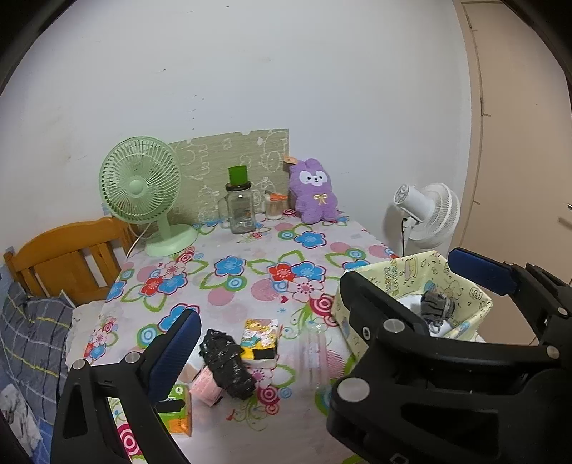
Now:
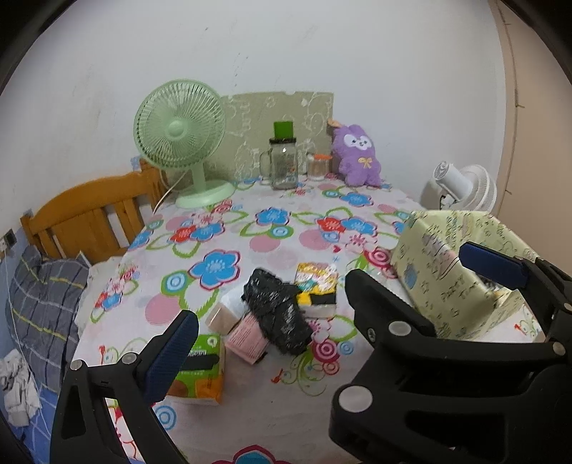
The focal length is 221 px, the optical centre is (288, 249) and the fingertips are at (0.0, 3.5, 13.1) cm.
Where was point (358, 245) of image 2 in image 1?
[305, 293]
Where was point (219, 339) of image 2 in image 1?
[184, 388]
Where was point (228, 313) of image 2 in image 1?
[190, 366]
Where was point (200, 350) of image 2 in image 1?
[170, 396]
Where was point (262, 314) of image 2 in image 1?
[214, 369]
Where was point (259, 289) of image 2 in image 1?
[210, 349]
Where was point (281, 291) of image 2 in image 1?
[228, 350]
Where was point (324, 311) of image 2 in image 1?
[266, 363]
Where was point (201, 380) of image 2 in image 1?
[173, 420]
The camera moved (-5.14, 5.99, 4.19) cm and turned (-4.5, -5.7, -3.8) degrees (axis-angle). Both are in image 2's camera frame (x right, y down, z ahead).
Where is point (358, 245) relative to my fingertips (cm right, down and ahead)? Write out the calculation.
In image 1: (305, 293)
Lens distortion: too large to triangulate
Depth ~ 35.8 cm
Right of the camera ~ 11.8 cm
Down from the camera ~ -0.8 cm
Offset = (right, down, depth) - fingertips = (11.8, -0.8, 35.8) - (0.0, 3.5, 13.1) = (11.8, -4.3, 22.7) cm
Between the fingers? no
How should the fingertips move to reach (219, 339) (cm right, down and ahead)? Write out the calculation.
In image 1: (184, 388)
Lens distortion: too large to triangulate
Depth ~ 20.0 cm
Right of the camera ~ -6.9 cm
Down from the camera ~ 9.0 cm
Offset = (right, down, depth) - fingertips = (-6.9, 9.0, 20.0) - (0.0, 3.5, 13.1) = (-6.9, 5.5, 6.9) cm
Between the fingers? no
